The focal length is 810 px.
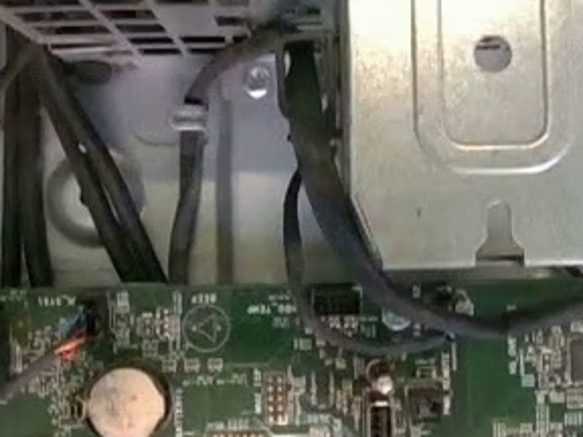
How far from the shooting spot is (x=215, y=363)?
21.6 centimetres

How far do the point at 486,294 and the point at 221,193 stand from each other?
7.9 cm

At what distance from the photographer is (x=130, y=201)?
22.5 cm

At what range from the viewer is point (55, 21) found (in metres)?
0.18

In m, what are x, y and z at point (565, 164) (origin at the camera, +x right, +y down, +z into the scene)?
(0.046, -0.009, 0.132)

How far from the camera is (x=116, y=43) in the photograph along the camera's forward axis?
20.2cm

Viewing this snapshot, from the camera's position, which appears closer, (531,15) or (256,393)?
(531,15)

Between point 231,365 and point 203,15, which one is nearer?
point 203,15

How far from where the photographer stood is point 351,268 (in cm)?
15.2

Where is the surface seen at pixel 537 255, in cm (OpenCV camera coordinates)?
(4.1, 0.6, 13.3)

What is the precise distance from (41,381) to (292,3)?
12.3cm

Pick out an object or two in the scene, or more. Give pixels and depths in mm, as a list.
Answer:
- grey metal drive bracket (482, 45): 133 mm

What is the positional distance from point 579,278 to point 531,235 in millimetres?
92

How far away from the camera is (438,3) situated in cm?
13.2

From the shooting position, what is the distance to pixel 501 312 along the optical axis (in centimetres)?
21.5

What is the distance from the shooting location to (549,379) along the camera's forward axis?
215mm

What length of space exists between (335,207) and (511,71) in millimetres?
38

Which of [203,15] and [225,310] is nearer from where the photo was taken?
[203,15]
